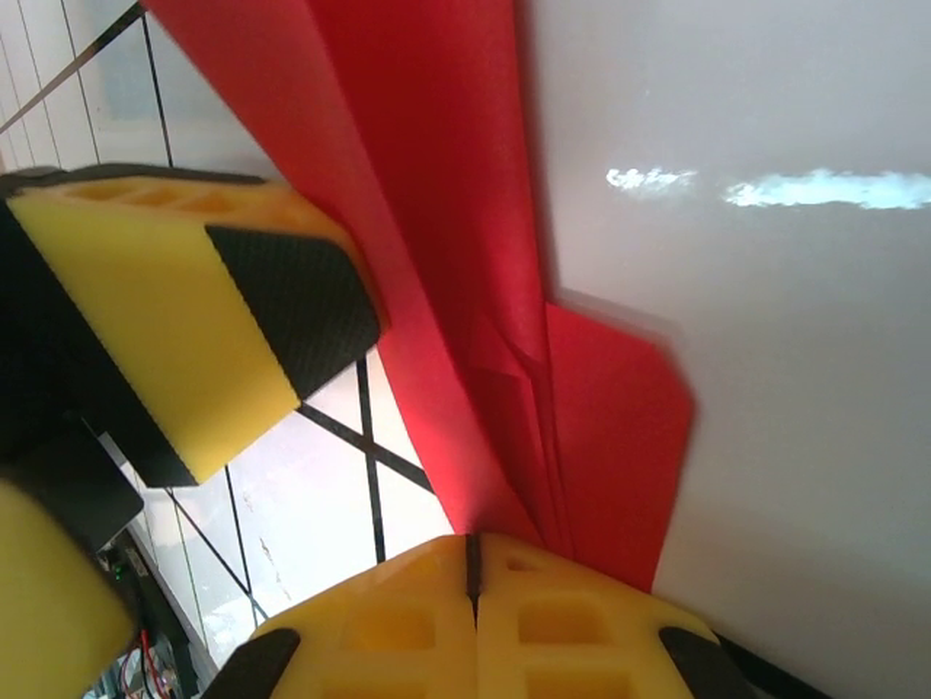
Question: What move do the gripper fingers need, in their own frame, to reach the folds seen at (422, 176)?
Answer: 0.8cm to the left, 6.0cm up and 0.9cm forward

